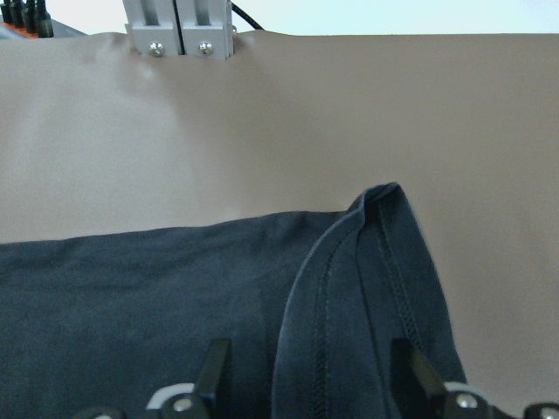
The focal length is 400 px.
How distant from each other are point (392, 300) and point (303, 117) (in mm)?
141

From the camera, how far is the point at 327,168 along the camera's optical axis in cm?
24.8

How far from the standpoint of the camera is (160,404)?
0.349ft

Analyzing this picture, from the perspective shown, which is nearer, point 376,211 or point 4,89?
point 376,211

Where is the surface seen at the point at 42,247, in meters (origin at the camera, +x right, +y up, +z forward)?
(-0.119, -0.020, 0.201)

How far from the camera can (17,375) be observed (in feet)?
0.546

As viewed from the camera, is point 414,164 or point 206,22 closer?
point 414,164

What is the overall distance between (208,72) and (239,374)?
20.9cm

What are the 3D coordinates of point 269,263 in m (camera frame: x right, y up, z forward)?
(-0.006, -0.028, 0.203)

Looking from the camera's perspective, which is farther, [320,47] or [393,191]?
[320,47]

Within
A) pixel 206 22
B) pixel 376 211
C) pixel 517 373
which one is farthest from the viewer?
pixel 206 22

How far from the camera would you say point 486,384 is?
17.3cm

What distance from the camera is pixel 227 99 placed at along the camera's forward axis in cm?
28.1

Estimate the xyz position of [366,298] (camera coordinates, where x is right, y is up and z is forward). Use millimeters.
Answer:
(41, -43, 191)

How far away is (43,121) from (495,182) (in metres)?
0.284

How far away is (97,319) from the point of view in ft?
0.590

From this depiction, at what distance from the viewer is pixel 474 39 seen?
34.1cm

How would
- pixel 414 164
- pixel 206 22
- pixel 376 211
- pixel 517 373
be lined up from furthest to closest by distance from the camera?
1. pixel 206 22
2. pixel 414 164
3. pixel 376 211
4. pixel 517 373

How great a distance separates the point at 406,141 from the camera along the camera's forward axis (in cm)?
26.5

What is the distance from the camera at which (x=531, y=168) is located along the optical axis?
25.1 cm

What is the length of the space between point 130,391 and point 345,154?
0.176 m

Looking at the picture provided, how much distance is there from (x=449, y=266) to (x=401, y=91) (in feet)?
0.480

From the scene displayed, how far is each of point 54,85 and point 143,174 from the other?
10.4 centimetres
